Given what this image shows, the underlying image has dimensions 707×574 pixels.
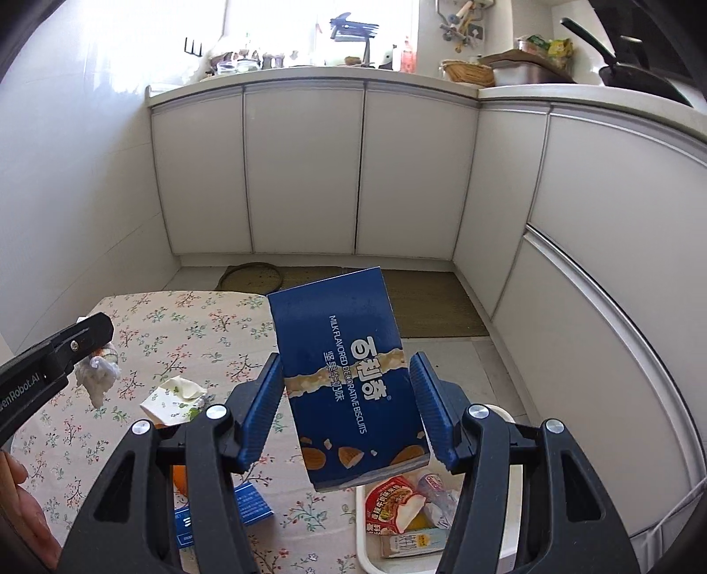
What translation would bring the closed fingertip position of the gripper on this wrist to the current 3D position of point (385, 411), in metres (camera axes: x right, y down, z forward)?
(0.014, 0.013, -0.024)

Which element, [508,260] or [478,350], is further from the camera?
[478,350]

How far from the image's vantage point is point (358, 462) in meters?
0.099

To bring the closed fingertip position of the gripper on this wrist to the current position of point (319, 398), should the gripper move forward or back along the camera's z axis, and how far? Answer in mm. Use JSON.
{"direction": "back", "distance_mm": 22}

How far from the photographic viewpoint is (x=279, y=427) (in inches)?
11.99

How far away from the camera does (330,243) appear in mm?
1026

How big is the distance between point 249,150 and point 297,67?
0.331 m

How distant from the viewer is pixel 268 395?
0.089 m

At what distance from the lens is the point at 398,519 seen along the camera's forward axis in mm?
331

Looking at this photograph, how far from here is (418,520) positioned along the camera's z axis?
1.177ft

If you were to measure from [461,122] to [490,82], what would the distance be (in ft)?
0.737

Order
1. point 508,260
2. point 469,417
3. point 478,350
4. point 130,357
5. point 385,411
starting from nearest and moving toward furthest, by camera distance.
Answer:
point 469,417, point 385,411, point 130,357, point 508,260, point 478,350

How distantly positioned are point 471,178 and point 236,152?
83.8 centimetres

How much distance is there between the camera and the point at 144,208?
783 millimetres

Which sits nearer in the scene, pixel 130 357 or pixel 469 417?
pixel 469 417

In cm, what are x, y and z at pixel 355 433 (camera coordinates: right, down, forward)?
(0.3, 5.9, 10.2)

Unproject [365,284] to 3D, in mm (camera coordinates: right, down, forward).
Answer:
(8, -3, 121)

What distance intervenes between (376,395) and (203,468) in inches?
2.95

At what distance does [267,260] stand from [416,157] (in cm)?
69.9

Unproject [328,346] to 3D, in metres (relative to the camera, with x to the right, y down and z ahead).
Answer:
(-0.008, 0.023, 0.114)

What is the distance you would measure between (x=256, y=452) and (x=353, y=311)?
7.1 centimetres

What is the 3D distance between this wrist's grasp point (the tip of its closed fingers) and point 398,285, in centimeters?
92.9

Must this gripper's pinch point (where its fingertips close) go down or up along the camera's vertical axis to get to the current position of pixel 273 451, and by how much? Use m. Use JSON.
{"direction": "down", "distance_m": 0.152}

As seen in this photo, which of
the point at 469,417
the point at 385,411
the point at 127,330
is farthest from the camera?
the point at 127,330

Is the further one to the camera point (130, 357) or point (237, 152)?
point (237, 152)

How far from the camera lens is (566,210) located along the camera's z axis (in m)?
0.417

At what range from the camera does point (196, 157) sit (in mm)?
795
